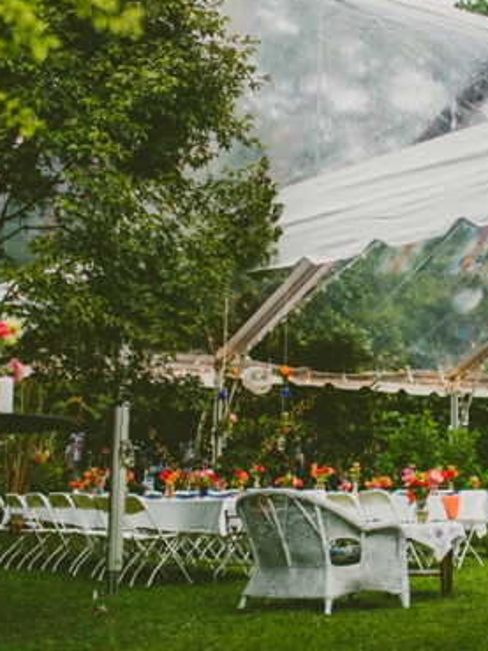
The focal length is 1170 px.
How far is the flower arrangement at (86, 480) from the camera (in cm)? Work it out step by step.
Edges: (68, 482), (107, 482)
Physical span ≈ 35.3 cm
Span in the image = 107 - 68 = 39 px
Distance from the camera = focal length * physical span / span in the image = 1170 * 35.3 / 39 = 1059.0 cm
